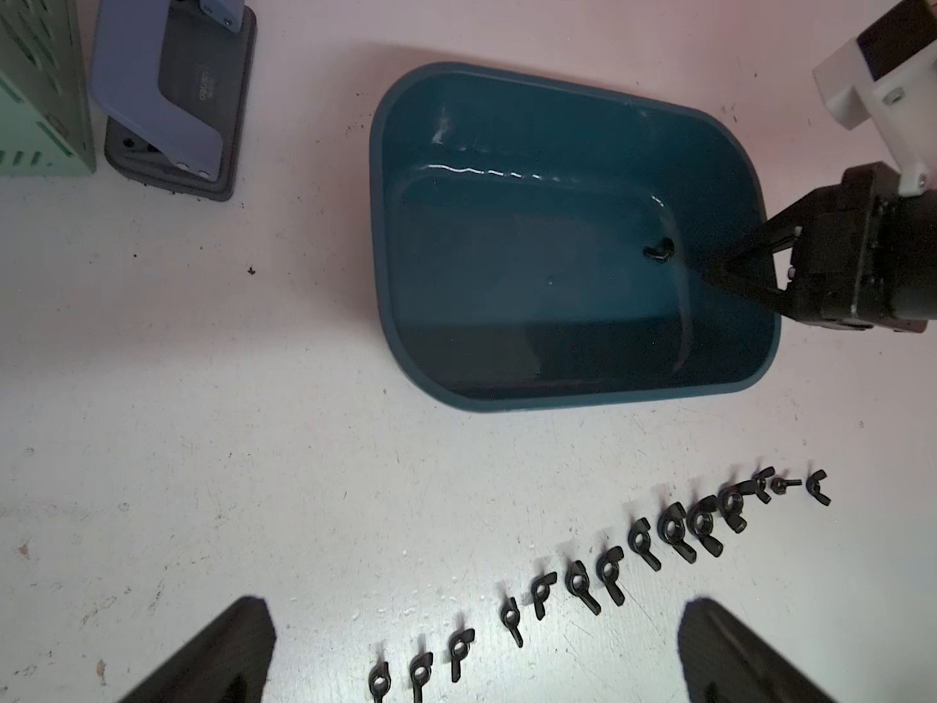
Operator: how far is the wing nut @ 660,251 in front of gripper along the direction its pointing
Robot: 26.5 cm forward.
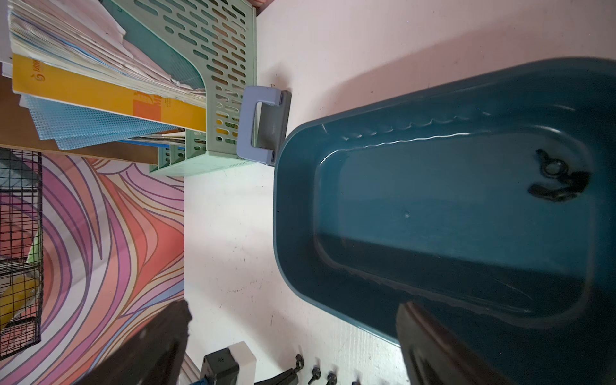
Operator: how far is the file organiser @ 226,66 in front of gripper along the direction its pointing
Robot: 33.0 cm forward.
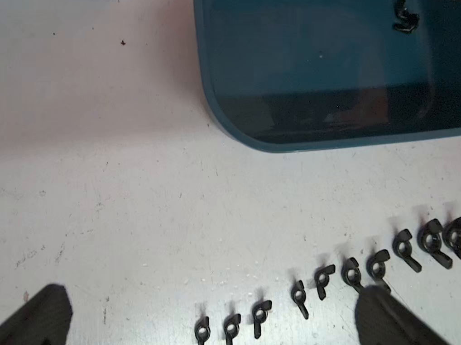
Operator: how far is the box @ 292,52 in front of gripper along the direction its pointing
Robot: 21.0 cm forward.
